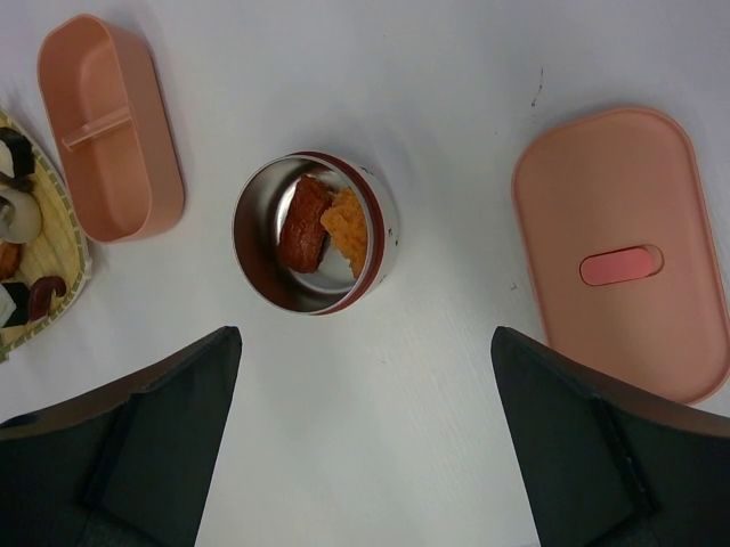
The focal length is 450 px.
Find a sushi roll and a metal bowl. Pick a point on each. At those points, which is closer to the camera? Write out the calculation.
Sushi roll: at (16, 150), depth ~ 44.3 cm
Metal bowl: at (325, 291), depth ~ 35.7 cm
Depths: 35.7 < 44.3
Answer: metal bowl
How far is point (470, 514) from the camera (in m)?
0.351
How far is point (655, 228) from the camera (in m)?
0.267
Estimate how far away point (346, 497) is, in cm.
39.4
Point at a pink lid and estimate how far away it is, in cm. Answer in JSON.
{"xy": [609, 204], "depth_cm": 27.4}
